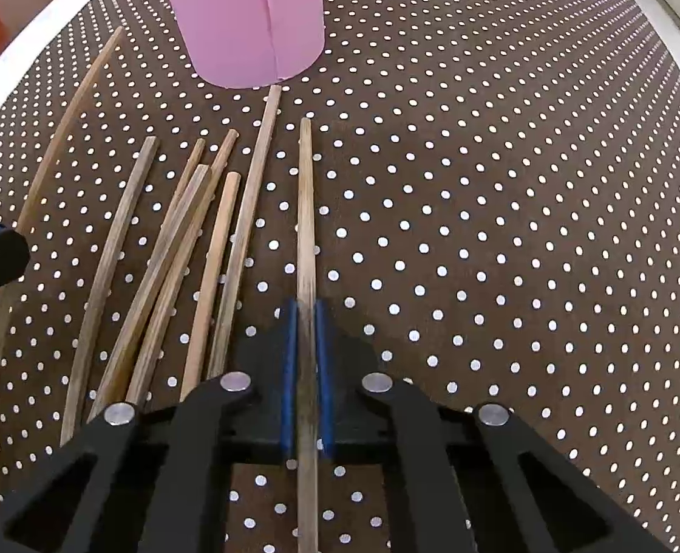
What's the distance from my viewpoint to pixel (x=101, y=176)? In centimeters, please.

16.1 cm

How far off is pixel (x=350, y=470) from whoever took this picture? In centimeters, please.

12.3 cm

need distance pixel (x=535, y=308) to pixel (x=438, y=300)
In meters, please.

0.044 m

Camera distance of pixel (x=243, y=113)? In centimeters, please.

17.4 cm

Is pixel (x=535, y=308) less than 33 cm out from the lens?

yes

